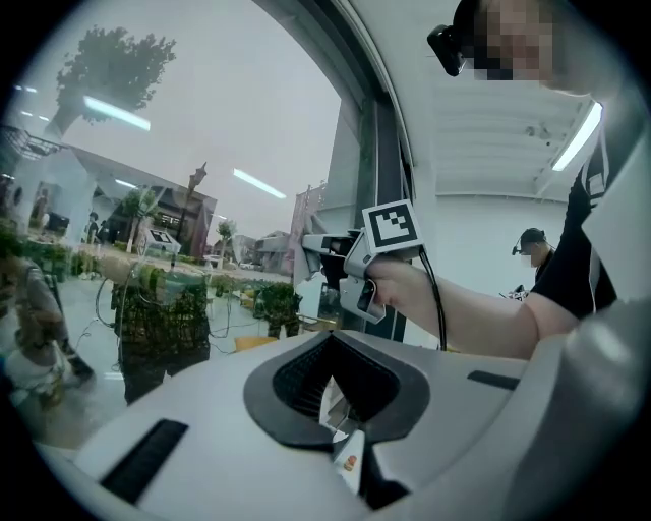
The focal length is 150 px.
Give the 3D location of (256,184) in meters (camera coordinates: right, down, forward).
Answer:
(-0.215, -0.224, 0.423)

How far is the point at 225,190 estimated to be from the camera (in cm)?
35.5

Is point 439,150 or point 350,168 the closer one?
point 350,168

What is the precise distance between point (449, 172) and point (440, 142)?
0.612 m

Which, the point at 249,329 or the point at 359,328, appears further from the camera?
the point at 359,328

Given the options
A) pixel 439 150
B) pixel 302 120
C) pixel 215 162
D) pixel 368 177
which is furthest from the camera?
pixel 439 150

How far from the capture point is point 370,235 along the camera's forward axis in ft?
0.648

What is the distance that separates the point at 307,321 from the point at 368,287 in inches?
16.52

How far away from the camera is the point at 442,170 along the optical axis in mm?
1720

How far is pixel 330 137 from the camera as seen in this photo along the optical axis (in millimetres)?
646

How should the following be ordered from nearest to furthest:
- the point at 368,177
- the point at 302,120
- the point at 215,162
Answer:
the point at 215,162
the point at 302,120
the point at 368,177

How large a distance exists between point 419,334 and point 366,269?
4.911 ft

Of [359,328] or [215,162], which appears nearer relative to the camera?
[215,162]

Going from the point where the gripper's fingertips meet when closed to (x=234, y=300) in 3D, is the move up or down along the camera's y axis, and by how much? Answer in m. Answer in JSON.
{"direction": "down", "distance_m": 0.066}

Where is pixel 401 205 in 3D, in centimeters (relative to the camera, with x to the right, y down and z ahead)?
(10.2, -7.2, 19.4)

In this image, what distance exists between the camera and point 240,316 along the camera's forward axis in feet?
1.263

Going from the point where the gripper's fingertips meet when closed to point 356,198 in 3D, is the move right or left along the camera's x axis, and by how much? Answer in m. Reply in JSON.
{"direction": "right", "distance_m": 0.143}

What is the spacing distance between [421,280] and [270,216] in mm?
445

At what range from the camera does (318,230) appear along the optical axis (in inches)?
11.54

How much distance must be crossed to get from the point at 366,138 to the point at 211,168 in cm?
86.6

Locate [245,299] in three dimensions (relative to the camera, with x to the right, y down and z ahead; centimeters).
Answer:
(-23.1, 12.1, 39.9)

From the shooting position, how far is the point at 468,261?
72.94 inches

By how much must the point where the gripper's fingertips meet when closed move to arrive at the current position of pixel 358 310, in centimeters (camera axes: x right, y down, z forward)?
(3.8, 2.5, 10.3)

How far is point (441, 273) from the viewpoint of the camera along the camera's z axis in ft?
6.623

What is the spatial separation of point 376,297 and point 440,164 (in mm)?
2442

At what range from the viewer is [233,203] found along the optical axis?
14.79 inches

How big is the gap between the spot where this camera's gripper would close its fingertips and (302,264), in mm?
174
